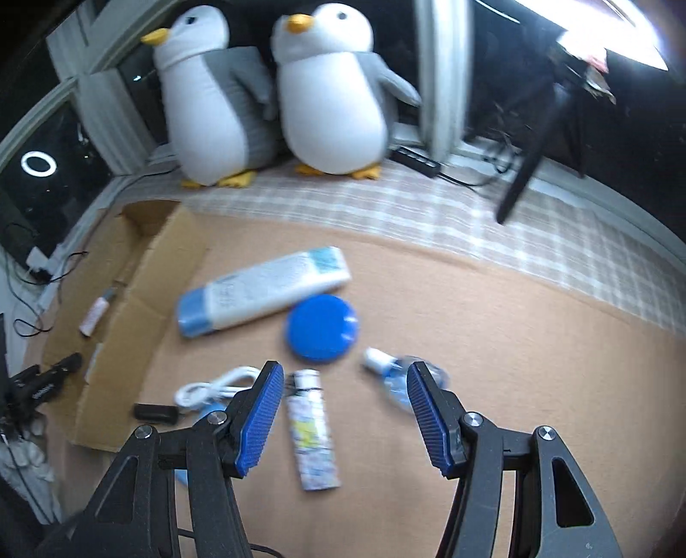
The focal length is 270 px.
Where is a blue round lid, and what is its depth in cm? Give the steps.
Location: (322, 326)
Opposite edges: (287, 344), (355, 314)
Apparent size = sqrt((355 - 287)^2 + (344 - 314)^2) = 74 px
Actual size: about 5.3 cm
Distance from the camera = focal length * actual size / apparent size = 270 * 5.3 / 74 = 19.3 cm
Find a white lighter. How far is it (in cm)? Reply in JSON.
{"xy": [311, 425], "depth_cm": 15.4}
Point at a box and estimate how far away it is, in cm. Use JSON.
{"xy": [133, 301], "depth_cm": 17.2}
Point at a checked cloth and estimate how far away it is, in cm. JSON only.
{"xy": [429, 206], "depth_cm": 24.8}
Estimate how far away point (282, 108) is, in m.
0.234
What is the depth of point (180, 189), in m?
0.359
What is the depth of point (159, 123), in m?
0.420
